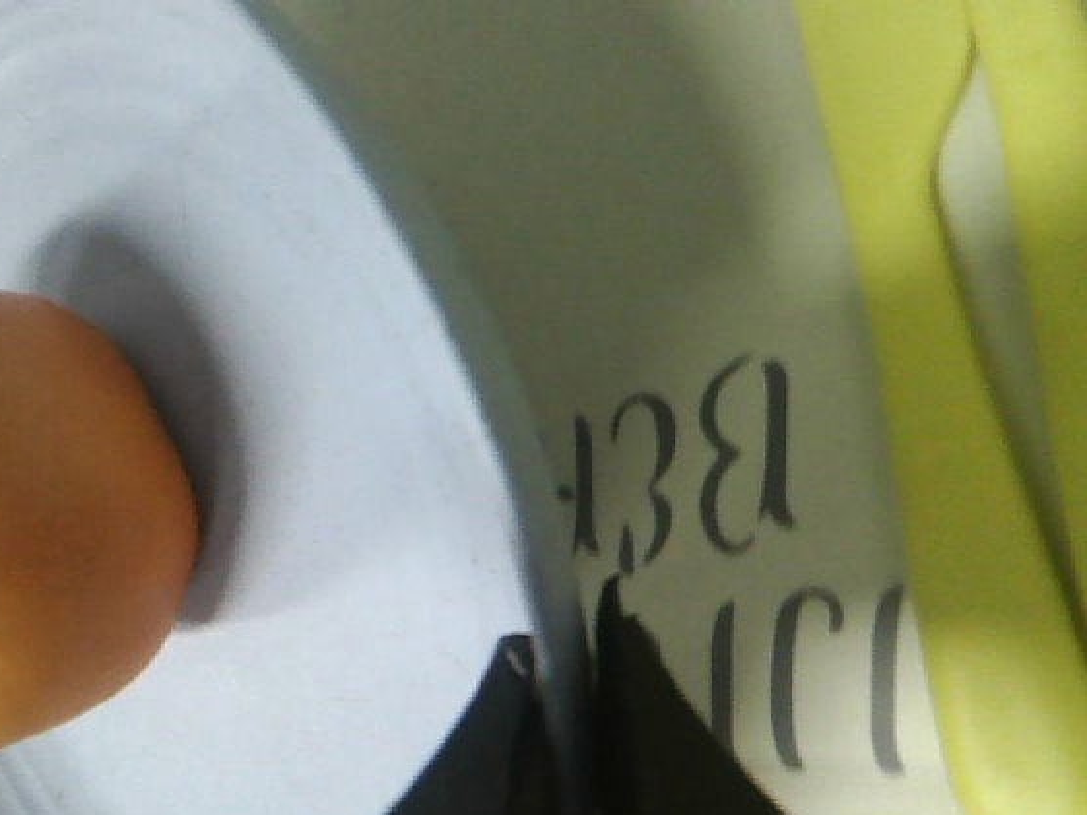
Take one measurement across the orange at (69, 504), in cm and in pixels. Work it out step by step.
Physical span ≈ 6.6 cm
Opposite edges: (69, 311), (69, 718)
Span in pixels = 718 − 311 = 407 px
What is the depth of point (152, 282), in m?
0.161
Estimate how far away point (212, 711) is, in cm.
17.1
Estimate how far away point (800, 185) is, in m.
0.145
